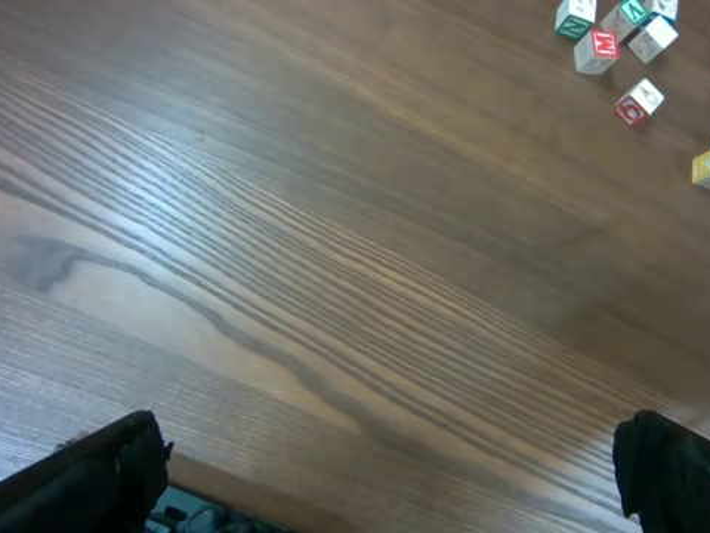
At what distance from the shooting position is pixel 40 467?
0.073 m

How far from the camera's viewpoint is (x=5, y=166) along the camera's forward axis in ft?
1.310

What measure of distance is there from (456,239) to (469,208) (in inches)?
1.32

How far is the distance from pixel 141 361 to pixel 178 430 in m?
0.059

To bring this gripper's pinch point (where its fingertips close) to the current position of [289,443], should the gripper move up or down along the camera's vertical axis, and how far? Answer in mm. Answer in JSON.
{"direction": "down", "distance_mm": 105}

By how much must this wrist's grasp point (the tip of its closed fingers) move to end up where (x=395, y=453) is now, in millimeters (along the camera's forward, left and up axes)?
(295, -26, -119)

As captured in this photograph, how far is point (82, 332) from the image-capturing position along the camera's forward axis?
15.02 inches

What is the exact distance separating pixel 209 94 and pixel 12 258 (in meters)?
0.201

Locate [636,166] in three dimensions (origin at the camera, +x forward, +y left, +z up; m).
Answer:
(0.473, -0.293, 0.104)

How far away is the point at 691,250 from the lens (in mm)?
461

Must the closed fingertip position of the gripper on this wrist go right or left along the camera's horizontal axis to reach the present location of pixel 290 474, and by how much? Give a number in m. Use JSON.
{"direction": "left", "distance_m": 0.057}

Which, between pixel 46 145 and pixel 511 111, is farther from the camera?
pixel 511 111

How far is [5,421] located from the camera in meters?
0.364

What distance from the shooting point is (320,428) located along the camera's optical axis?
1.269 feet

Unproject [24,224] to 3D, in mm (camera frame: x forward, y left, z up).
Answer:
(392, 254, 33)

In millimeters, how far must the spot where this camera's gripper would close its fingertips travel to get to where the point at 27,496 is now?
58

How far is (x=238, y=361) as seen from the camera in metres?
0.390

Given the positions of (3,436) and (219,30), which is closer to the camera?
(3,436)

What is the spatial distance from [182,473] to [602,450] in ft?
1.157

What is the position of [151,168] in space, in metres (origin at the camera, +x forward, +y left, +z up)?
(0.413, 0.167, 0.081)

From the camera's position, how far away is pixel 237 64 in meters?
0.440

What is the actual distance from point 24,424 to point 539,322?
415 mm

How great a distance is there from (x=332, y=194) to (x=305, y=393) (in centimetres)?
17.0

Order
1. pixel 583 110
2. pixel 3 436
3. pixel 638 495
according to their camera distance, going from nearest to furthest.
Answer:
1. pixel 638 495
2. pixel 3 436
3. pixel 583 110

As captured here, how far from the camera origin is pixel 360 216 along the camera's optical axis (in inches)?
16.75

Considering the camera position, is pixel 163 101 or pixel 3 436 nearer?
pixel 3 436

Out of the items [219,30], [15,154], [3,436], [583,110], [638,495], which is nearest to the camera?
[638,495]
